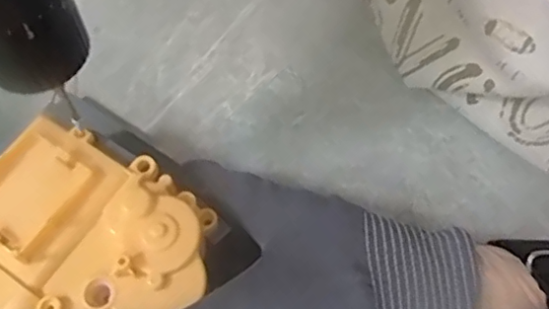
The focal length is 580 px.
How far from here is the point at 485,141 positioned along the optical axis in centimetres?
28.9

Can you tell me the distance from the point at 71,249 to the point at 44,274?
12 mm

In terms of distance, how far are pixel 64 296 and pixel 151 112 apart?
0.119m

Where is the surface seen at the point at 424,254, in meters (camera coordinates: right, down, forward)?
(0.054, 0.036, 0.211)

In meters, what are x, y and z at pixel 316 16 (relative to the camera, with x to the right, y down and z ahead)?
(0.024, -0.077, 0.320)

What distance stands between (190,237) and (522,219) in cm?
15.8

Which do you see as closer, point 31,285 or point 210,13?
point 31,285

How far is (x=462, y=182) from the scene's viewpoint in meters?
0.279

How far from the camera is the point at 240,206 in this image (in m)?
0.224

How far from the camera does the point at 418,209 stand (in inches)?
10.73

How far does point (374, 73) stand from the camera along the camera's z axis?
0.302 m

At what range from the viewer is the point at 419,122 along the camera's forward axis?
0.959ft

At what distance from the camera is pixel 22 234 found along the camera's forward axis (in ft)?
0.676

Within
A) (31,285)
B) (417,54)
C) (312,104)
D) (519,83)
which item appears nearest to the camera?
(31,285)

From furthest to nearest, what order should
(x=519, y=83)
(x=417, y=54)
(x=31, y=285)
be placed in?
1. (x=417, y=54)
2. (x=519, y=83)
3. (x=31, y=285)

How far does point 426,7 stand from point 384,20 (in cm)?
2.4

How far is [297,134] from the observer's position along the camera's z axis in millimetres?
289

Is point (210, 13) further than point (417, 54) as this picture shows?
Yes

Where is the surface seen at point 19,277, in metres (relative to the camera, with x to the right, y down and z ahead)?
(-0.089, 0.043, 0.200)

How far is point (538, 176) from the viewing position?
11.02 inches

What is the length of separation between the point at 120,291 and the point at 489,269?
12.9 cm

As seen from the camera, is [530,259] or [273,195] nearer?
[530,259]

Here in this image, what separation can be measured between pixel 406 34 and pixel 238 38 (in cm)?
9.5
